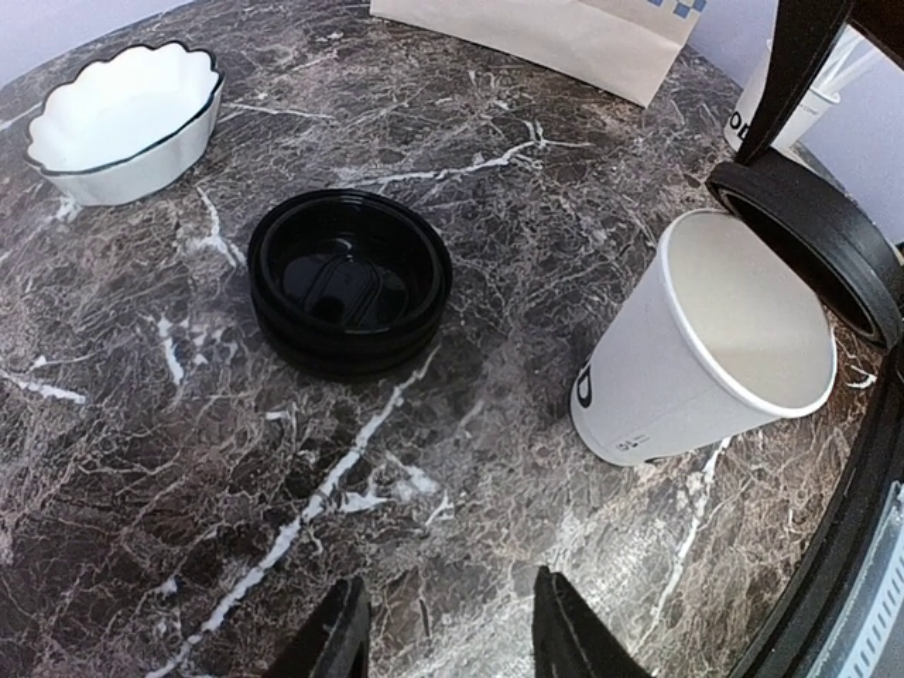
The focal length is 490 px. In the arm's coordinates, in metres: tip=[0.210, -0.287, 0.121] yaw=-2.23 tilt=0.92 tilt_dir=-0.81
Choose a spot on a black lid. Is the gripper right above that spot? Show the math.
Black lid: at (821, 233)
Where the gripper would land: (399, 587)
Error right in the image ≈ 0.092 m
Error up in the image ≈ 0.076 m
Image right, in the arm's axes = (cos(yaw), sin(yaw)) = (cos(-2.23), sin(-2.23)) = (-0.612, -0.790)
Image up, in the arm's axes = (-sin(yaw), cos(yaw)) = (0.790, -0.612)
Move = error right * image right + error up * image up = 0.092 * (-0.612, -0.790) + 0.076 * (0.790, -0.612) = (0.004, -0.119) m
Target = tip + move = (0.210, -0.287) + (0.004, -0.119) = (0.214, -0.406) m
Length of the move = sqrt(0.004^2 + (-0.119)^2) = 0.119 m
Lined up (within 0.02 m)? 0.119 >= 0.02, so no
